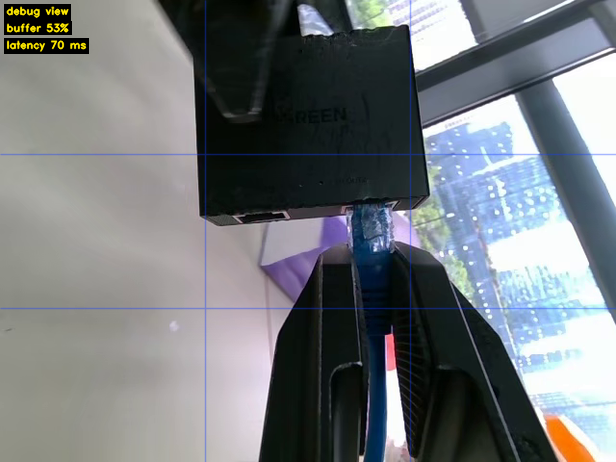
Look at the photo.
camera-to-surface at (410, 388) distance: 68 millimeters
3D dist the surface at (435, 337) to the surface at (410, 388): 12 millimeters
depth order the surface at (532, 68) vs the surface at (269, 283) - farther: The surface at (532, 68)
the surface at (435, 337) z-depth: 63 millimeters
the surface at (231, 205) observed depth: 91 millimeters
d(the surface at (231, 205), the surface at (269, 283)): 254 millimeters
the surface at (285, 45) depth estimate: 97 millimeters
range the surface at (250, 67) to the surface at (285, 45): 22 millimeters
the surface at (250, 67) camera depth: 81 millimeters
